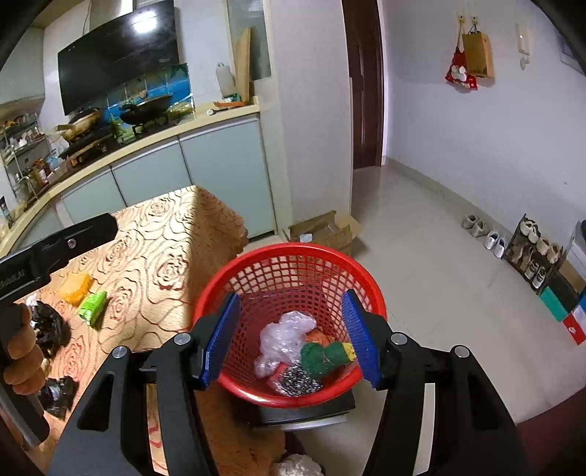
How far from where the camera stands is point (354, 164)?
2.043 metres

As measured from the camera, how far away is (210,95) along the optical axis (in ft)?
3.924

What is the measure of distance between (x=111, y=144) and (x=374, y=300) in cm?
150.7

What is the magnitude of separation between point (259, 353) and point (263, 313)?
0.251 feet

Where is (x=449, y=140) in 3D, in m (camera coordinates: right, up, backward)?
(1.242, 0.789, -1.323)

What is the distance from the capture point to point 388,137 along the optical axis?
1955 mm

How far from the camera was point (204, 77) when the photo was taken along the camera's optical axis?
110.0 cm

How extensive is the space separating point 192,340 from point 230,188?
3.566 ft

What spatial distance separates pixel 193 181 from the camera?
0.980 metres

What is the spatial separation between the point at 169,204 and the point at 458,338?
1.172 metres

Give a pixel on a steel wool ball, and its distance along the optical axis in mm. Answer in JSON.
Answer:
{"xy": [298, 381], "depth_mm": 281}

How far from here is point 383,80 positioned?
1568 millimetres

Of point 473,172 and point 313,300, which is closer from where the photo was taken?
point 313,300

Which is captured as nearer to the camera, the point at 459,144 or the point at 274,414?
the point at 274,414

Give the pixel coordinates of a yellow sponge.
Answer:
(75, 287)

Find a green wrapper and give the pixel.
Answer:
(93, 306)

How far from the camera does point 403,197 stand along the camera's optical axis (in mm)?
1613

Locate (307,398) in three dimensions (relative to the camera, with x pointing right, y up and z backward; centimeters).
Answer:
(1.3, -12.9, -15.2)

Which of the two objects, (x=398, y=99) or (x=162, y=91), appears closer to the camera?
(x=162, y=91)

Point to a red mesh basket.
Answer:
(293,256)

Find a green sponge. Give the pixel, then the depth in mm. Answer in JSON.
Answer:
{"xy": [322, 357], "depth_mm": 248}

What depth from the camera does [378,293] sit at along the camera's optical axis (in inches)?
8.98
